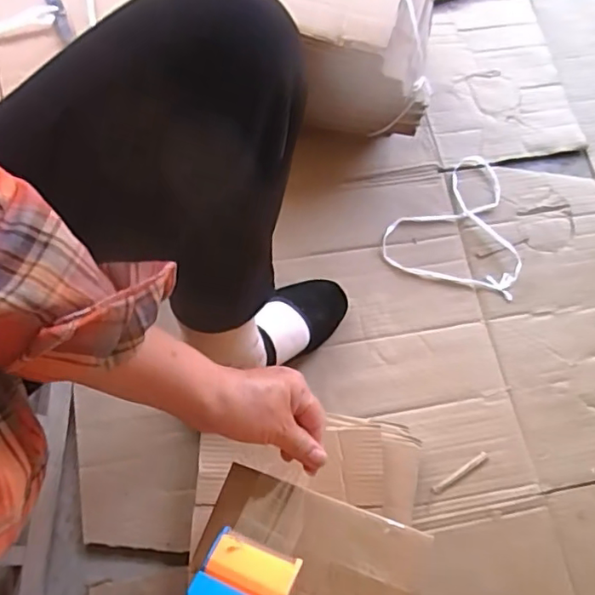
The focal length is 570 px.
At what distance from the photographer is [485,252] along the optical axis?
0.765 m

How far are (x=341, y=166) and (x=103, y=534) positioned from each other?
55.2 centimetres

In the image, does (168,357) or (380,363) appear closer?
(168,357)

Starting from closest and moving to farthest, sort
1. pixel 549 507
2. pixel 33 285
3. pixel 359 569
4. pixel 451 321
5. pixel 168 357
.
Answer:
pixel 33 285 < pixel 168 357 < pixel 359 569 < pixel 549 507 < pixel 451 321

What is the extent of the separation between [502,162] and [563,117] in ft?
0.423

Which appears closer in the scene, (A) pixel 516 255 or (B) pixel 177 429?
(B) pixel 177 429

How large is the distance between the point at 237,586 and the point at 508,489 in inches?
16.01

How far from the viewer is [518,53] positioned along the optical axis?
878 mm

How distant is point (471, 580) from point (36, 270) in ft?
1.808

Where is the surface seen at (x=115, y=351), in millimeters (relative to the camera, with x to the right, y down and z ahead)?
(-116, 35, 362)

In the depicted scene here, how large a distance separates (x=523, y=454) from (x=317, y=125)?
1.626ft

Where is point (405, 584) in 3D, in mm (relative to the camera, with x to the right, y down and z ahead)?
(83, 221, 424)

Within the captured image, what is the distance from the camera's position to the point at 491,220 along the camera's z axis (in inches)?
30.57

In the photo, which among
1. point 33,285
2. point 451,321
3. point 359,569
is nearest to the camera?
point 33,285

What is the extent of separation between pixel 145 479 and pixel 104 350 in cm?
34.9

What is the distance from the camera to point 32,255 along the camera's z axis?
1.072 feet

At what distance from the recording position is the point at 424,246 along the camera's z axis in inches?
30.18

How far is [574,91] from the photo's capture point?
2.822ft

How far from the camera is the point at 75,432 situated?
25.87 inches

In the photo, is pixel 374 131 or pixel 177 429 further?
pixel 374 131

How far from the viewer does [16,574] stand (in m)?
0.582

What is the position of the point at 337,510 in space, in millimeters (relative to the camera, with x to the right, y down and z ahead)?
(33, 173, 452)

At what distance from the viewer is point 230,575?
0.359 metres
